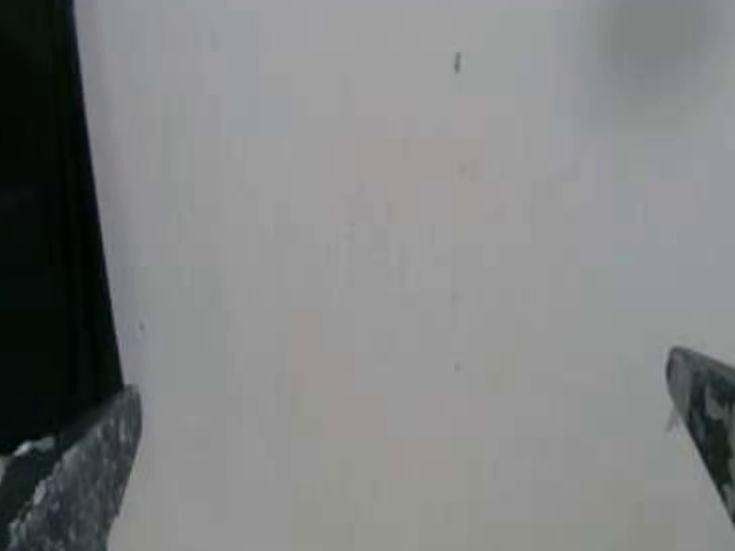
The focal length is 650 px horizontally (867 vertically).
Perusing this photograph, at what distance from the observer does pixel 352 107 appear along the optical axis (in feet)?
1.624

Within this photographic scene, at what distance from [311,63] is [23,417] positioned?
0.274 m

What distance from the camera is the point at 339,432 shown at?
52.5cm

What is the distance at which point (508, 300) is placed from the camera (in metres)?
0.536

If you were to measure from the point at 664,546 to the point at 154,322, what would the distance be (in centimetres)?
47.1

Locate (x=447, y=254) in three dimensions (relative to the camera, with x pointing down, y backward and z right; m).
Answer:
(-0.012, -0.522, 0.063)

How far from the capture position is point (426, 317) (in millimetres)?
526

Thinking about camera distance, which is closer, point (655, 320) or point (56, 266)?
point (56, 266)

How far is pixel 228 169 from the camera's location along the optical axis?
48.4 cm

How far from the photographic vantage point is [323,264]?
1.659 ft

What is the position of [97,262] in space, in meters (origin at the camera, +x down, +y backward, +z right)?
(-0.007, -0.437, -0.183)

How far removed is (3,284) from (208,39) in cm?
18.7

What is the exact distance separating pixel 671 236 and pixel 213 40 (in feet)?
1.272

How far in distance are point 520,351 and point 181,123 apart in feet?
0.982

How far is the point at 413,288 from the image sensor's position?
52.1 centimetres

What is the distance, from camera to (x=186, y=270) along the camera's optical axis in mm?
488

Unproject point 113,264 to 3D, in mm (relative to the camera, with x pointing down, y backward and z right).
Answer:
(-6, -477, -187)

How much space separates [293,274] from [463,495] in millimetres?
203

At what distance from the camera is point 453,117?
51.0 cm
